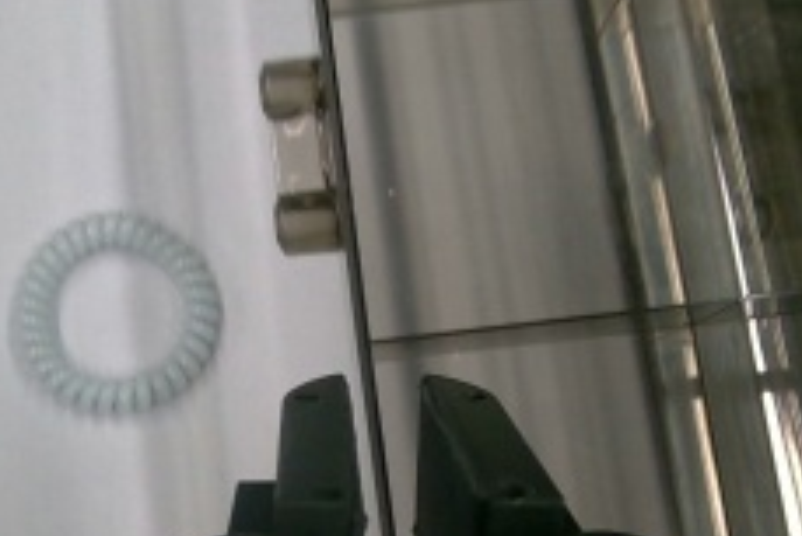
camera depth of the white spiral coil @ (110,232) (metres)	0.204
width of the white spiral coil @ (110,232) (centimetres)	5.5
